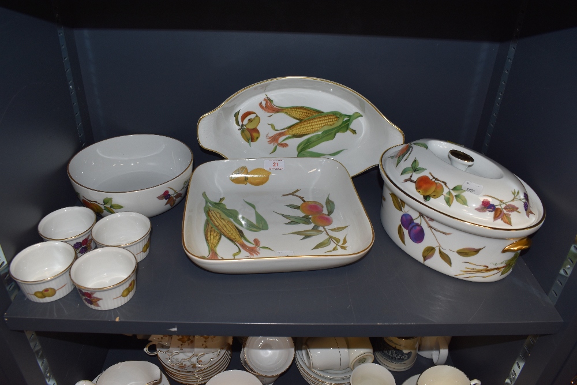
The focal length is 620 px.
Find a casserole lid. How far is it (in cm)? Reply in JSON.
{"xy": [460, 184], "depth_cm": 79.7}
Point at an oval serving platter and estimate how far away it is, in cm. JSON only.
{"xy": [299, 123], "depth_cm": 100.1}
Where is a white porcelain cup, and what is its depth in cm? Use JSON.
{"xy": [44, 271], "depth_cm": 82.8}
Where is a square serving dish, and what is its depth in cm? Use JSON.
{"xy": [274, 216], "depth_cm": 94.0}
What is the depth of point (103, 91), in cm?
99.4
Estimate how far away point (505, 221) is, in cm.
77.6
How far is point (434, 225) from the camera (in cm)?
81.0
